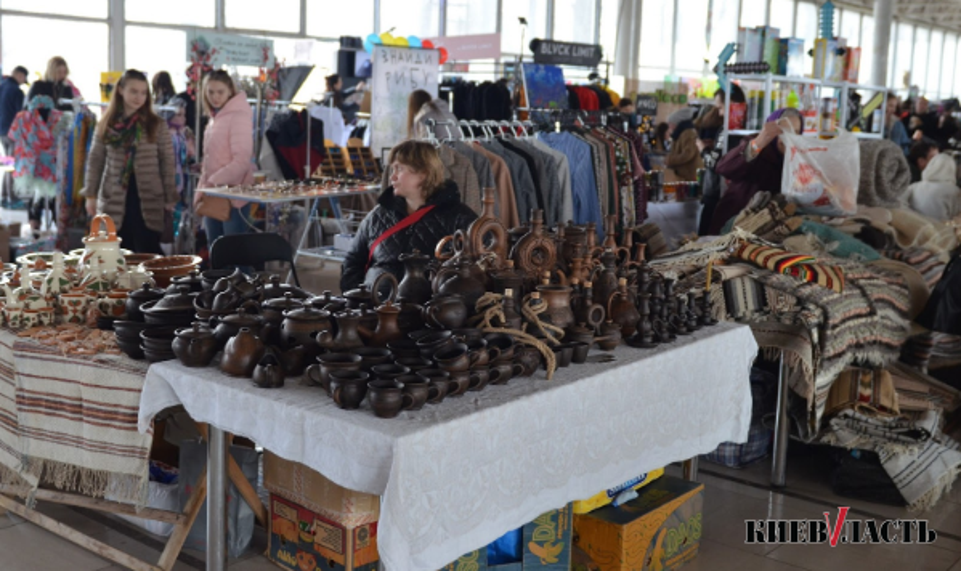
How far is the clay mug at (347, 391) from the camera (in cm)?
203.7
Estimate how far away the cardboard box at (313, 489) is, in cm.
243.2
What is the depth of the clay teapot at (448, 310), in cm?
238.9
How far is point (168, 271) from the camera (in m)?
3.221
